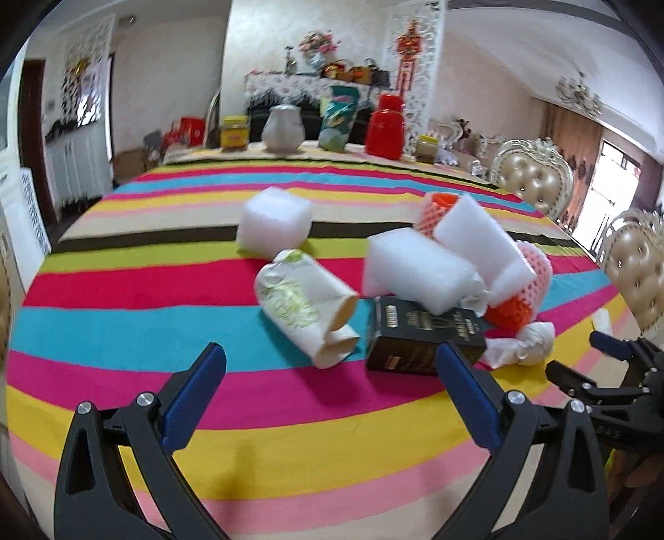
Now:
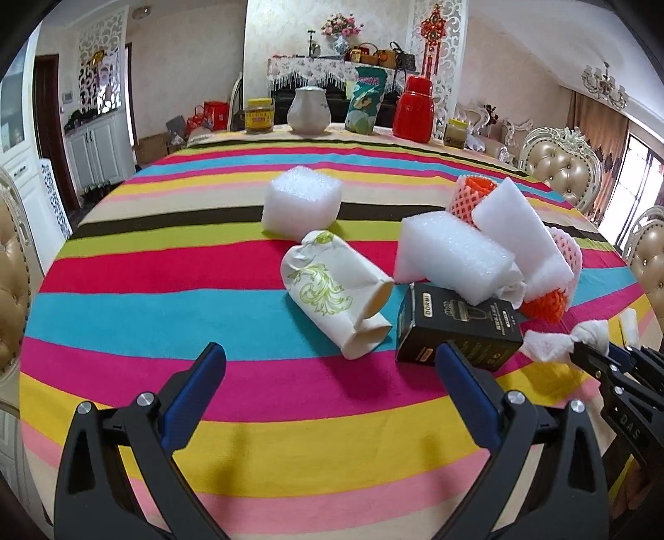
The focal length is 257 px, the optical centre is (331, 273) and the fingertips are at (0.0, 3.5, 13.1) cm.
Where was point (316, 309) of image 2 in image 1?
[288, 323]
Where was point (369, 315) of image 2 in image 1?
[337, 328]
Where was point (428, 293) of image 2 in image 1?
[392, 305]
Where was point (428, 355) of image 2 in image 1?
[396, 363]
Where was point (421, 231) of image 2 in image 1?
[384, 248]
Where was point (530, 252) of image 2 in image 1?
[492, 263]
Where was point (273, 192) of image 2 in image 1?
[248, 213]
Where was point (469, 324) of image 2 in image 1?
[433, 332]
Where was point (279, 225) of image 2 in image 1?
[253, 244]
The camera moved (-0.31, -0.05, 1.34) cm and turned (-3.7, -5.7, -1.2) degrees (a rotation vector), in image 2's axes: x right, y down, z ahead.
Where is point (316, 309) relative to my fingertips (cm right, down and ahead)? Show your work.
In image 1: (288, 323)
Lens distortion: small
With the camera's turn undone = (288, 323) rotated by (3.7, 5.7, 1.2) degrees = (313, 305)
Disparity in y = 305 - 309 = -4 px, too small to triangulate
Estimated depth ≈ 15.4 cm
Right of the camera = (x - centre x) × depth / focal length = (316 - 331) × 15.4 / 257 = -0.9 cm
Down from the camera = (y - centre y) × depth / focal length = (309 - 273) × 15.4 / 257 = 2.2 cm
From the fingertips = (right, down, depth) - fingertips = (-0.9, 2.2, 15.4) - (0.0, 3.5, 13.1) = (-0.9, -1.3, 2.3) cm
Between the fingers? no
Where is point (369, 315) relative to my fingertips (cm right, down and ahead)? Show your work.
In image 1: (337, 328)
Lens distortion: small
With the camera's turn undone = (337, 328) rotated by (3.7, 5.7, 1.2) degrees = (362, 312)
Disparity in x = 362 - 369 = -7 px, too small to triangulate
Estimated depth ≈ 13.6 cm
Right of the camera = (x - centre x) × depth / focal length = (369 - 331) × 13.6 / 257 = 2.0 cm
Down from the camera = (y - centre y) × depth / focal length = (315 - 273) × 13.6 / 257 = 2.2 cm
From the fingertips = (right, down, depth) - fingertips = (2.0, 2.2, 13.6) - (0.0, 3.5, 13.1) = (2.0, -1.3, 0.5) cm
Between the fingers? maybe
